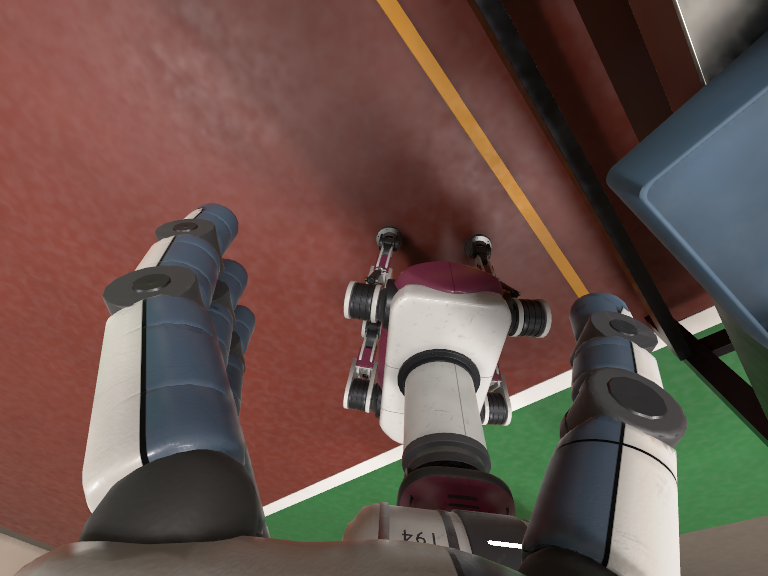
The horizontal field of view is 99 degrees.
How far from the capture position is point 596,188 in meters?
0.840

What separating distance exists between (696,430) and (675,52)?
2.112 meters

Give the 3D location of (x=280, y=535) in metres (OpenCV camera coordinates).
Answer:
(-0.815, 1.949, 2.581)

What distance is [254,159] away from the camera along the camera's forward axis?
1092 mm

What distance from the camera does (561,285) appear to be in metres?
1.252

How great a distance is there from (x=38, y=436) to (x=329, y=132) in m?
2.695

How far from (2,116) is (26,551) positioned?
416.1 centimetres

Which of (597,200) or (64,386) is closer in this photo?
(597,200)

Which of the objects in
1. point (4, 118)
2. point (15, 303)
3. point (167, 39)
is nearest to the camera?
point (167, 39)

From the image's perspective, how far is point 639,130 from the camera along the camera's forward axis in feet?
1.199

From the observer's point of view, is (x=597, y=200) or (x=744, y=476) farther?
(x=744, y=476)

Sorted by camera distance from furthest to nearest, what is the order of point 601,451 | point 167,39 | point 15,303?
point 15,303 > point 167,39 > point 601,451

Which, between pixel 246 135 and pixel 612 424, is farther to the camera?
pixel 246 135

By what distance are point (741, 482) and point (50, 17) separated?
3551 millimetres

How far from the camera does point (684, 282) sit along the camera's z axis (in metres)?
1.208

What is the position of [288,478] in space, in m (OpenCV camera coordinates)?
(-0.619, 1.235, 2.125)

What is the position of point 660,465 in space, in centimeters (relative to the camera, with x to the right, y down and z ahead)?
(5.6, 3.6, 6.7)

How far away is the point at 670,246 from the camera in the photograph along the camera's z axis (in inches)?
10.27

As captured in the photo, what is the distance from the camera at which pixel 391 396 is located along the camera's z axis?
2.760ft

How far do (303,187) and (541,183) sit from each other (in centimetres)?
79.1

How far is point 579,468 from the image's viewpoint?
0.219 ft

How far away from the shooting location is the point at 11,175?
118.4 cm

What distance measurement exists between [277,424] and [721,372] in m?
1.900
